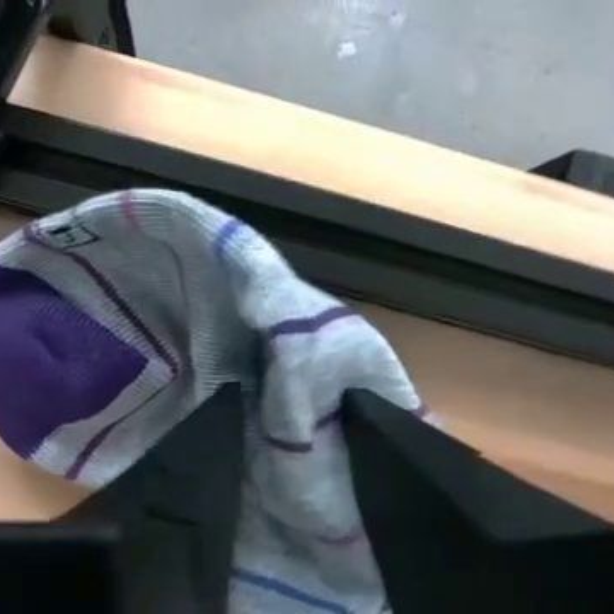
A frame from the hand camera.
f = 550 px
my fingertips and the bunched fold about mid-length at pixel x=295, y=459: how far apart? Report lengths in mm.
10 millimetres, roughly.
